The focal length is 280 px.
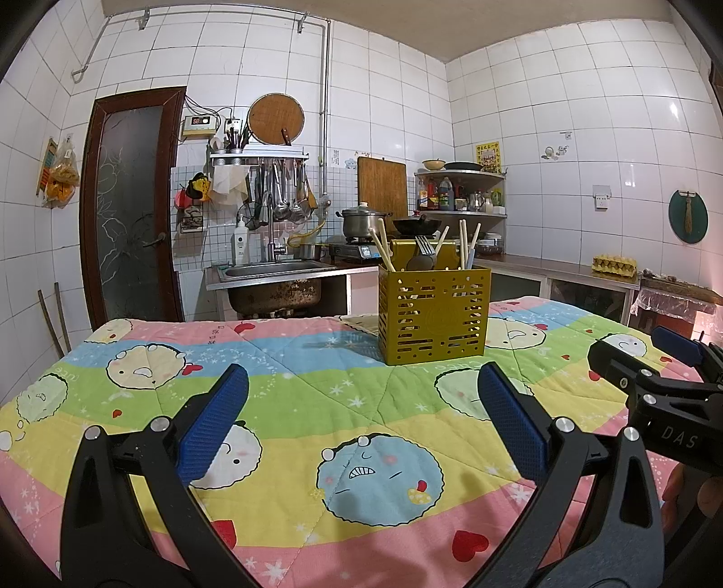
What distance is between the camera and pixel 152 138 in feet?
3.582

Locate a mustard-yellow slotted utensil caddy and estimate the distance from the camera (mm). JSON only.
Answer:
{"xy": [434, 315], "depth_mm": 363}

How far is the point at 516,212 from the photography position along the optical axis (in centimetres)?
190.4

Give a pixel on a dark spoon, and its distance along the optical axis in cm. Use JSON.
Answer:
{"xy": [418, 263], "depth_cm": 40.6}

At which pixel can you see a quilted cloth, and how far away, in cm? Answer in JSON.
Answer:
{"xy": [362, 407], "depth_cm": 27.0}

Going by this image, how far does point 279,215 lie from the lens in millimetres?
1491

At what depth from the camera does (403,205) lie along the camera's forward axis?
2041mm

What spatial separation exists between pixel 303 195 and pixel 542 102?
6.369 feet

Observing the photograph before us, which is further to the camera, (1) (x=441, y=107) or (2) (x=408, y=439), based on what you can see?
(1) (x=441, y=107)

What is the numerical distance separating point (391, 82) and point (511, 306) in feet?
6.996

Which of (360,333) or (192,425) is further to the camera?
(360,333)

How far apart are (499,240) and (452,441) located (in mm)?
2115

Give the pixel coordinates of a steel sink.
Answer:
[276,272]

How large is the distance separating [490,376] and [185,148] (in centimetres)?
173.5

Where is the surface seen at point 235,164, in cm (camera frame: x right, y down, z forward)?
(-67.4, -65.7, 128.0)

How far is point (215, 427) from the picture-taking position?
0.073 m

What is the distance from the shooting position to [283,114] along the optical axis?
4.757 feet

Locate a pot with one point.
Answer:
(364,222)

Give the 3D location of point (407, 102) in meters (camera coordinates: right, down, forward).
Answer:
(0.383, -1.552, 1.947)

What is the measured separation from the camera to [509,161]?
6.096ft

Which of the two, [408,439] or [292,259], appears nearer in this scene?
[408,439]

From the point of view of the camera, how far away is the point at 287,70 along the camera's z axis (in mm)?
1399
